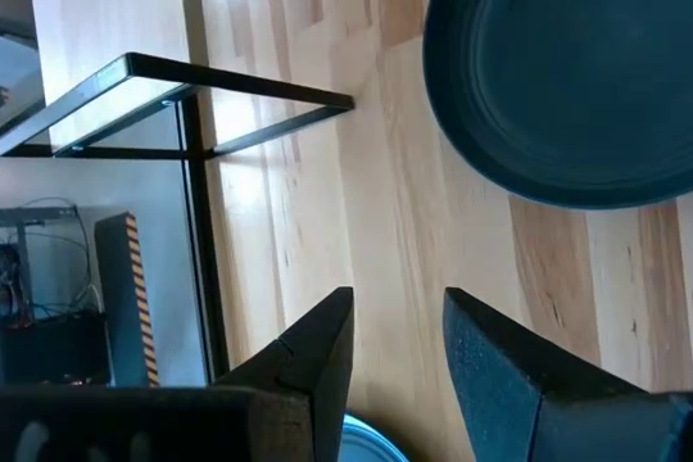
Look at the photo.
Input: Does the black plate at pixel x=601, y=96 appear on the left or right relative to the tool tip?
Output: right
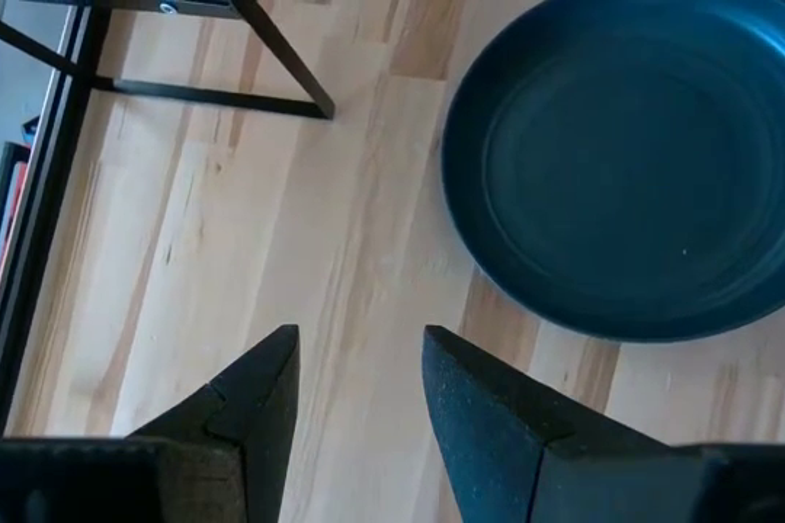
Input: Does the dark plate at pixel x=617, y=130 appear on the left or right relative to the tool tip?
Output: right
